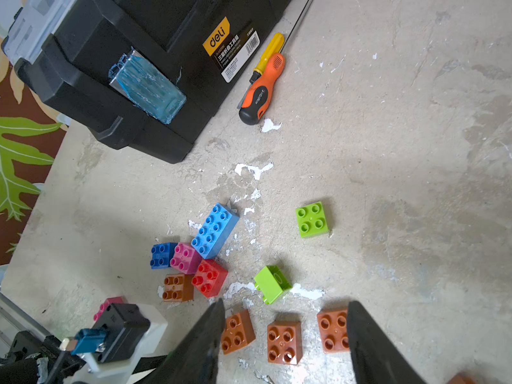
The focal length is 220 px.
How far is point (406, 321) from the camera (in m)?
0.204
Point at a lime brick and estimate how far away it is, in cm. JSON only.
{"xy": [311, 213], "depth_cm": 24.4}
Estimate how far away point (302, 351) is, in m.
0.230
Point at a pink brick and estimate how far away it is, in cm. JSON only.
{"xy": [187, 259], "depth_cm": 28.6}
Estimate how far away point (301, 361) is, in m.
0.228
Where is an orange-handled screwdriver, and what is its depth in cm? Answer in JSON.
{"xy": [257, 98], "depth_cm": 30.0}
